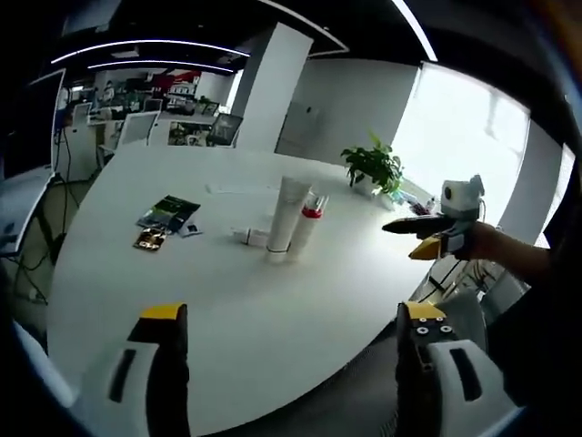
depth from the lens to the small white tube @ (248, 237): 41.5 cm
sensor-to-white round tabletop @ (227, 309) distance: 27.0 cm
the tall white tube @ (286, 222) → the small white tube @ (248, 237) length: 11.3 cm
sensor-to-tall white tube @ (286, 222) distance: 35.3 cm
